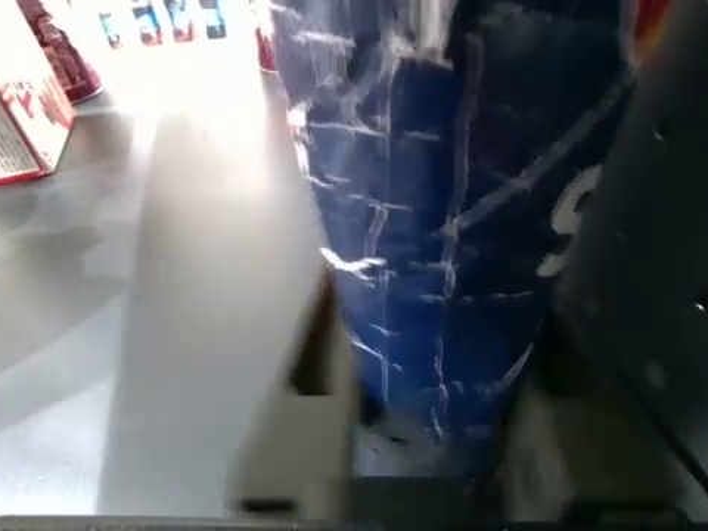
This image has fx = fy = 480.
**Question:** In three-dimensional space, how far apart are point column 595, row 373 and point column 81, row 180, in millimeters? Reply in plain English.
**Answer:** The distance from point column 595, row 373 to point column 81, row 180 is 353 mm.

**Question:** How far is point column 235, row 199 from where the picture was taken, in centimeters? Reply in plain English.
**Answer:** The distance between the lens and point column 235, row 199 is 31.2 cm.

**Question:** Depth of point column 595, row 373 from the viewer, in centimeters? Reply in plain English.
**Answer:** Relative to the camera, point column 595, row 373 sits at a depth of 8.2 cm.

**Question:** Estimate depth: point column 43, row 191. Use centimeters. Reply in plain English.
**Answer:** From where the picture was taken, point column 43, row 191 is about 33.4 cm away.

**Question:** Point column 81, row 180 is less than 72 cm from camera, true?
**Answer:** yep

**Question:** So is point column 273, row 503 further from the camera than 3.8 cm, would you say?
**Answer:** yep

